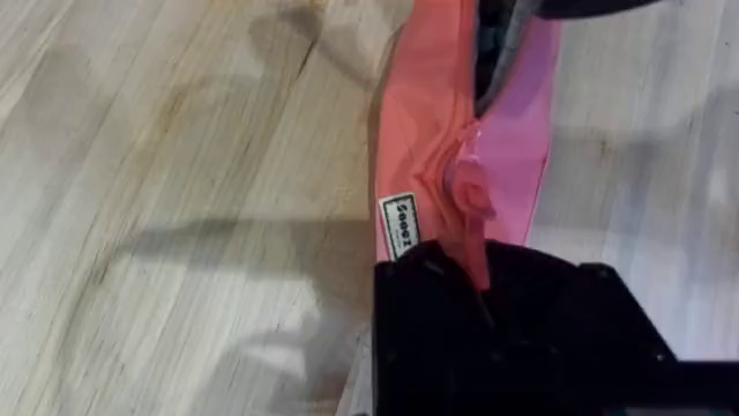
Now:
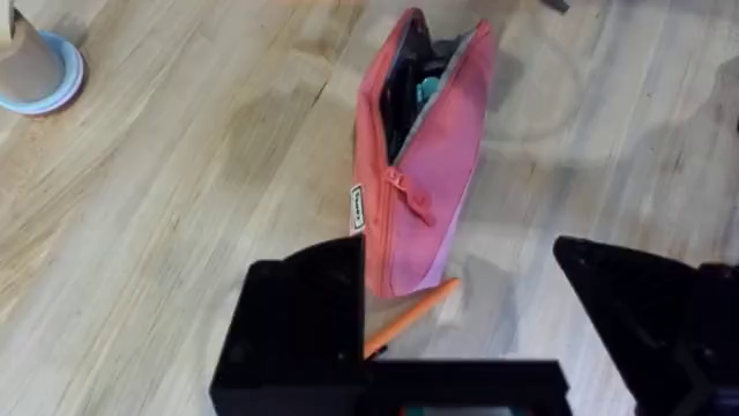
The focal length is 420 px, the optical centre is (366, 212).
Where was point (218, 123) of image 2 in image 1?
[155, 106]
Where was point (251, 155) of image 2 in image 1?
[213, 154]
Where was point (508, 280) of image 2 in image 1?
hidden
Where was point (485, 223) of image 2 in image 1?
[553, 228]
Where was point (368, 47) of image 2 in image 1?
out of view
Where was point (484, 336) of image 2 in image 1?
hidden
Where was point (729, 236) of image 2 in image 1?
out of view
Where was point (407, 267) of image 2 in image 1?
hidden
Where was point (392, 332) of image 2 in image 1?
hidden
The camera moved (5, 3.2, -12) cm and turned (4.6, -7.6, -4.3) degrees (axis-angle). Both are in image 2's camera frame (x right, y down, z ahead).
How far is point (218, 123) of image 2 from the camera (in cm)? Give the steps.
Same point in image 1: (155, 106)
Lens distortion: small
Corrected for the turn = (155, 106) rotated by (-4.6, 7.6, 4.3) degrees = (230, 134)
Parallax in x = 230 - 218 = 12 px
Pixels from centre = 230 - 366 = -136 px
Depth = (focal length * move right - pixels from centre * move ahead) / parallax = (420 * 5 - (-136) * (-12)) / 12 = (2100 - 1632) / 12 = 468 / 12 = 39.0 cm
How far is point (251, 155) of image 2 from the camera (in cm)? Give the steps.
Same point in image 1: (213, 154)
Lens distortion: small
Corrected for the turn = (213, 154) rotated by (-4.6, 7.6, 4.3) degrees = (278, 181)
Parallax in x = 278 - 251 = 27 px
Pixels from centre = 278 - 366 = -88 px
Depth = (focal length * move right - pixels from centre * move ahead) / parallax = (420 * 5 - (-88) * (-12)) / 27 = (2100 - 1056) / 27 = 1044 / 27 = 38.7 cm
